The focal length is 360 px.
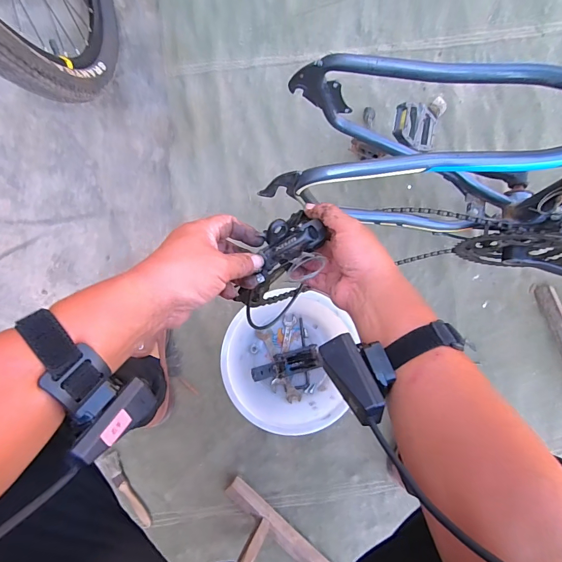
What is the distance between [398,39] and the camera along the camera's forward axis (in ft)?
2.515

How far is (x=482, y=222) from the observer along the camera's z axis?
0.499m

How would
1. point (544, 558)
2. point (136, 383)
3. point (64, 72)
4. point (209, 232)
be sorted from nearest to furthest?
point (544, 558) < point (136, 383) < point (209, 232) < point (64, 72)

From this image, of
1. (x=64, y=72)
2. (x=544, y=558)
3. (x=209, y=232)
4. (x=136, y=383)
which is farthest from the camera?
(x=64, y=72)

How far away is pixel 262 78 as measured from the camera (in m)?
0.757

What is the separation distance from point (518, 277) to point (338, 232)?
1.987 ft

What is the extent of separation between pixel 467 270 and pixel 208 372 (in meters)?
0.567

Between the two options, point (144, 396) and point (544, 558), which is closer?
point (544, 558)

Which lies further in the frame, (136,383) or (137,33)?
(137,33)

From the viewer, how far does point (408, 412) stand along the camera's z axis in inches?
10.55

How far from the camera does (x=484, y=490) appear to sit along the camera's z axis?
21.8cm

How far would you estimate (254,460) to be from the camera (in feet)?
2.324

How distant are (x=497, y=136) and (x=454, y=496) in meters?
0.767

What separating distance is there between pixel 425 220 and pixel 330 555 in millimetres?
634

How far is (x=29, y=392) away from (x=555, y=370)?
889 millimetres

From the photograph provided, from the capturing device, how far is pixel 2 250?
0.723 metres

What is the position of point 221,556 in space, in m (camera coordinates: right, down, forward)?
(-0.113, 0.527, 0.696)

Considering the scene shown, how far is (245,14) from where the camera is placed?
0.752 metres

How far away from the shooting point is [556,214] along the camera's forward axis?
0.449 meters

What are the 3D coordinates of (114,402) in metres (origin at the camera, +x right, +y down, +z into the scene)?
(-0.124, 0.090, 0.271)

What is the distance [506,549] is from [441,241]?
632 millimetres

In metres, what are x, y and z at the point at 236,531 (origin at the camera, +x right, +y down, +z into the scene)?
(-0.086, 0.482, 0.700)

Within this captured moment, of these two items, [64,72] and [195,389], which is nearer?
[64,72]
